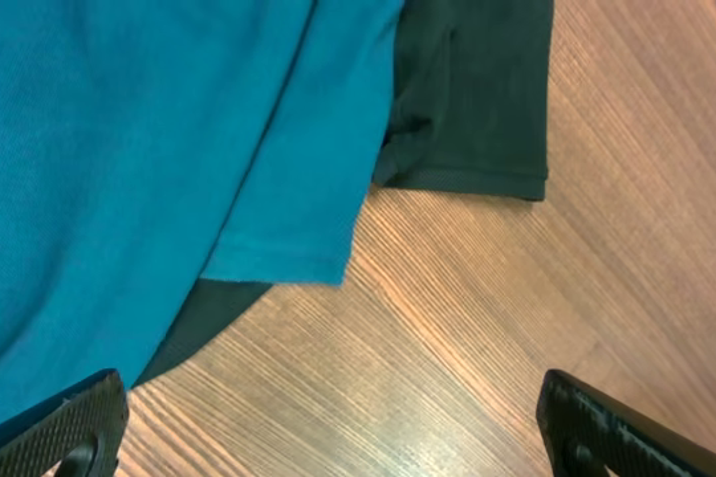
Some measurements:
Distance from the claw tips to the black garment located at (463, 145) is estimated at 8.3 in.
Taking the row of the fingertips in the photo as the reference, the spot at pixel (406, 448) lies below it.
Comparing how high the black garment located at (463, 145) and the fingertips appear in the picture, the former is higher.
